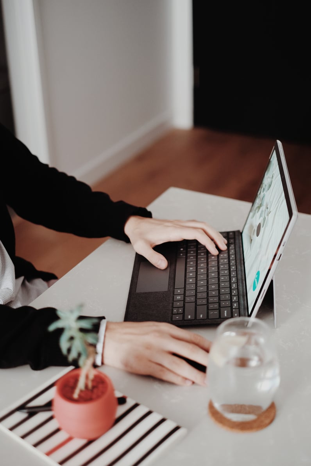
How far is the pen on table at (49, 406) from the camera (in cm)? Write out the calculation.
Opposite edges: (17, 409), (126, 399)
Real span ≈ 13.9 cm
Span in the image = √((126 − 17)² + (409 − 399)²) = 109 px
Focal length ≈ 510 px
Depth = focal length × real span / span in the image = 510 × 13.9 / 109 = 65.0 cm
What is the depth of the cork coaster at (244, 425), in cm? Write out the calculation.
Opposite edges: (208, 412), (276, 414)
Real span ≈ 8.4 cm
Span in the image = √((276 − 208)² + (414 − 412)²) = 68 px
Depth = focal length × real span / span in the image = 510 × 8.4 / 68 = 63.0 cm
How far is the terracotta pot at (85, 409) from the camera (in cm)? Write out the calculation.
Opposite edges: (78, 368), (78, 438)
Real span ≈ 8.1 cm
Span in the image = 438 − 368 = 70 px
Depth = focal length × real span / span in the image = 510 × 8.1 / 70 = 59.0 cm
